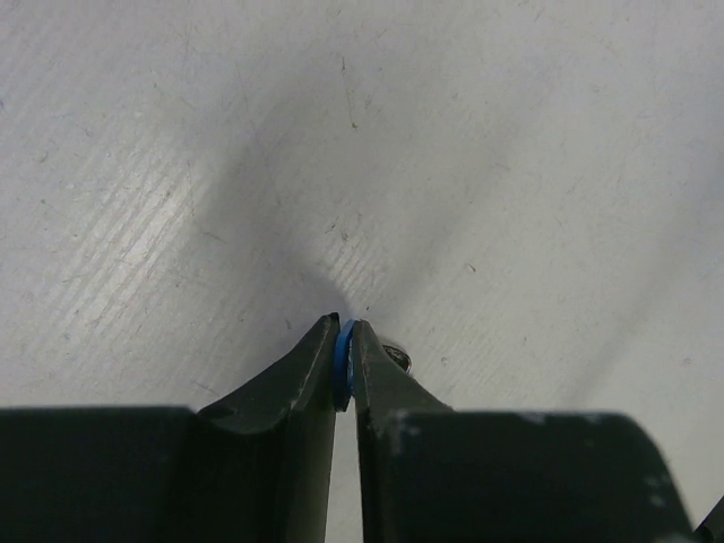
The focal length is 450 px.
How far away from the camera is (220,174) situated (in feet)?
0.454

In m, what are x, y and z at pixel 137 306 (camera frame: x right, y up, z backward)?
(-0.071, -0.009, -0.142)

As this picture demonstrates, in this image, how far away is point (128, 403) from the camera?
0.149 meters

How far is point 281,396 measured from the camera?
83 mm

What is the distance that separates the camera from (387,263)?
160 mm

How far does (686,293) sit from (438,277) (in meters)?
0.126

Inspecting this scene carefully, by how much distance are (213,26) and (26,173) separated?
0.223 feet

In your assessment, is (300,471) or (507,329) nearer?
(300,471)

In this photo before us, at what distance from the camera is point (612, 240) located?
18.3cm

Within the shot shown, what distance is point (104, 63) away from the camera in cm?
12.3

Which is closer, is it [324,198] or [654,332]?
[324,198]

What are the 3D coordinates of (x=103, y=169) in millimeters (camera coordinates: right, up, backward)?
(-75, 32, -130)

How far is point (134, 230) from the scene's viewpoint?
13.6 centimetres

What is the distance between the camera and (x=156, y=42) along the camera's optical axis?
0.125 metres

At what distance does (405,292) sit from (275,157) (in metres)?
0.066

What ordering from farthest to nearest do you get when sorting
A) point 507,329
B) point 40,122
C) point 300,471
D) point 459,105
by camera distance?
point 507,329 > point 459,105 > point 40,122 > point 300,471

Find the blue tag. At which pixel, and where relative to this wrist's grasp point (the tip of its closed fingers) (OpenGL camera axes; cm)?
[343, 364], offset (0.0, -0.9, 2.0)

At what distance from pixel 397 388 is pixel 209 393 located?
0.092m
